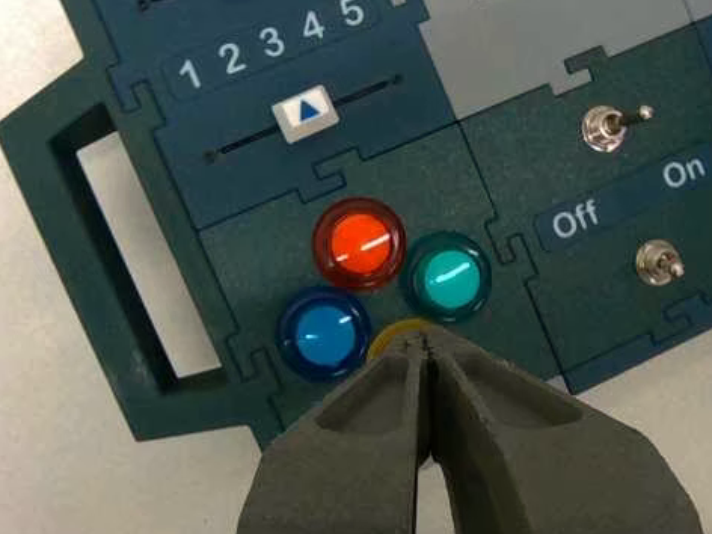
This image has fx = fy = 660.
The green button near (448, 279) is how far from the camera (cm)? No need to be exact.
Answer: 22
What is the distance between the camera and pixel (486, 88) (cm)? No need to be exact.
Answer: 23
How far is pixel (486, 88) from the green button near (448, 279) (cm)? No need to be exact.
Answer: 7
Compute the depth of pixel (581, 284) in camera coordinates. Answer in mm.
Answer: 238
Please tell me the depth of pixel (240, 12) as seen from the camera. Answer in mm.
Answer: 222
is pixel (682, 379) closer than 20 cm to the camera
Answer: no
